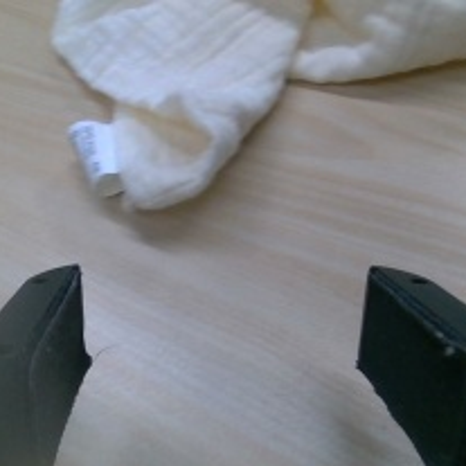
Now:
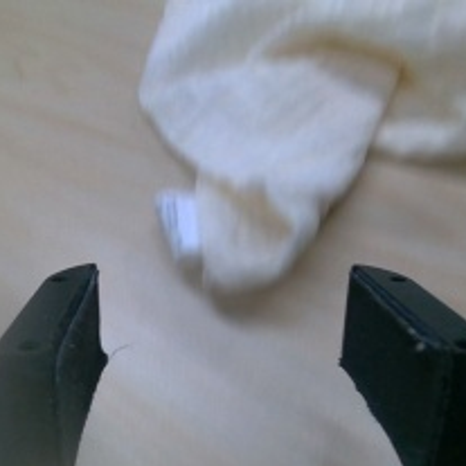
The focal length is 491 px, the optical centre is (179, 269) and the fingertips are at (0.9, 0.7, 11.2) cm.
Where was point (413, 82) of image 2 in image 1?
[327, 8]
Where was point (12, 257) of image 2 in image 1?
out of view
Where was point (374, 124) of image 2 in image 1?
[292, 50]
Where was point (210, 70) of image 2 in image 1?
[125, 9]
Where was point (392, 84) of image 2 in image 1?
[308, 12]
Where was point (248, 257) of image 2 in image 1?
[168, 172]
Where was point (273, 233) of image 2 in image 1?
[193, 148]
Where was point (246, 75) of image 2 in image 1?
[161, 9]
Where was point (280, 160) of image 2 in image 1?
[199, 84]
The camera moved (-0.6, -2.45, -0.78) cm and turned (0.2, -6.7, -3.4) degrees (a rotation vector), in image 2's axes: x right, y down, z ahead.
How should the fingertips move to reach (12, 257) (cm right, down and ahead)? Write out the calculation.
Match in image 1: out of view, so can't triangulate
Estimated depth ≈ 20.1 cm
Right of the camera = (x - centre x) * depth / focal length = (12 - 179) * 20.1 / 491 = -6.8 cm
Down from the camera = (y - centre y) * depth / focal length = (257 - 269) * 20.1 / 491 = -0.5 cm
From the fingertips = (right, down, depth) - fingertips = (-6.8, -0.5, 20.1) - (0.9, 0.7, 11.2) = (-7.7, -1.2, 8.9) cm
Between the fingers? no
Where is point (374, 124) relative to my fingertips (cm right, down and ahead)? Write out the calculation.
Match in image 1: (292, 50)
Lens distortion: small
With the camera's turn undone = (292, 50) rotated by (-0.2, 6.7, 3.4) degrees = (368, 53)
Parallax in y = 53 - 124 = -71 px
Pixels from centre = 53 - 269 = -216 px
Depth = (focal length * move down - pixels from centre * move ahead) / parallax = (491 * (-2.45) - (-216) * (-0.78)) / (-71) = (-1202.95 - 168.48) / (-71) = -1371.43 / (-71) = 19.3 cm
Right of the camera = (x - centre x) * depth / focal length = (374 - 179) * 19.3 / 491 = 7.7 cm
Down from the camera = (y - centre y) * depth / focal length = (124 - 269) * 19.3 / 491 = -5.7 cm
From the fingertips = (right, down, depth) - fingertips = (7.7, -5.7, 19.3) - (0.9, 0.7, 11.2) = (6.8, -6.4, 8.1) cm
Between the fingers? no
